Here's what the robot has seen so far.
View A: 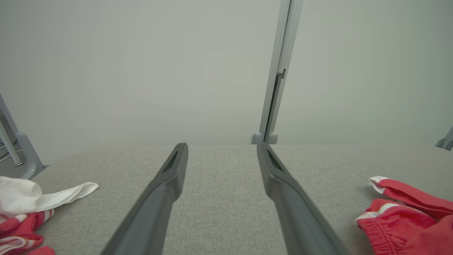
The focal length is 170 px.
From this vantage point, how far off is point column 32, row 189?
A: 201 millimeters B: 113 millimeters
A

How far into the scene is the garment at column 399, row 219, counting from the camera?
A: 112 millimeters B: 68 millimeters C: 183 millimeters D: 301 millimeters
C

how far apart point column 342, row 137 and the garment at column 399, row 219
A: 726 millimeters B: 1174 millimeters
A

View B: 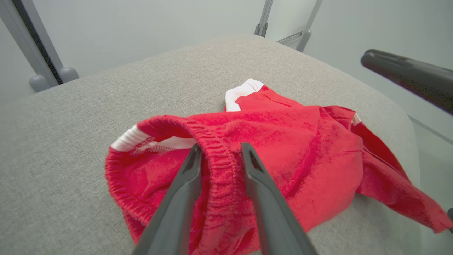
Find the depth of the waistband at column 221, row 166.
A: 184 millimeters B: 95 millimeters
B

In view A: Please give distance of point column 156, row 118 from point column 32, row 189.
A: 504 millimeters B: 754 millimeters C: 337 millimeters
A

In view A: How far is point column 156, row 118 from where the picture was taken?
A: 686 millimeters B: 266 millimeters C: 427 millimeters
A

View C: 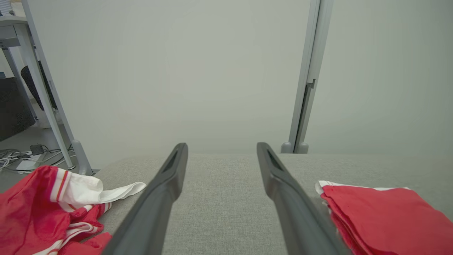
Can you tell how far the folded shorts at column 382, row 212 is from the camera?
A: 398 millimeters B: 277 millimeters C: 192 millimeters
C

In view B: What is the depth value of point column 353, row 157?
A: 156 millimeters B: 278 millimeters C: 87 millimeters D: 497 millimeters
A

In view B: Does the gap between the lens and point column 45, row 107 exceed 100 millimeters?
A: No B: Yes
B

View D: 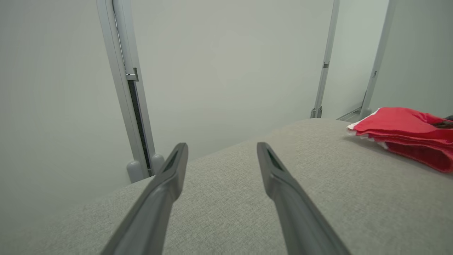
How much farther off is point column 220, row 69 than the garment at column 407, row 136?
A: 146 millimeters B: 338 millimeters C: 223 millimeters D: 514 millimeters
B

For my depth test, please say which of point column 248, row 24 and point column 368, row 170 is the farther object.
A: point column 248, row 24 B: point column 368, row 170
A

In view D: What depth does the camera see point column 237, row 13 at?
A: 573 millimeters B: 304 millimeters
A

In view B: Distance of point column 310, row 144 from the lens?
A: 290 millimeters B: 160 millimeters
B

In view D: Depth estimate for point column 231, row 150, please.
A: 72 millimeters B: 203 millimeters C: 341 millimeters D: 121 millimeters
C

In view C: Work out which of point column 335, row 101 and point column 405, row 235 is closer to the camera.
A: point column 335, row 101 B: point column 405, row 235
B

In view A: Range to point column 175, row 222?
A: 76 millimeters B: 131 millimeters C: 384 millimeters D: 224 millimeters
D

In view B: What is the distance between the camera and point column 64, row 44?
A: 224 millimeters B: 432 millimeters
B

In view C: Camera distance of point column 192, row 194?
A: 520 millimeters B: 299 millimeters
B

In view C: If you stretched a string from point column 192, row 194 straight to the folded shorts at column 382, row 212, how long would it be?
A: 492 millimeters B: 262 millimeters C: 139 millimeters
B

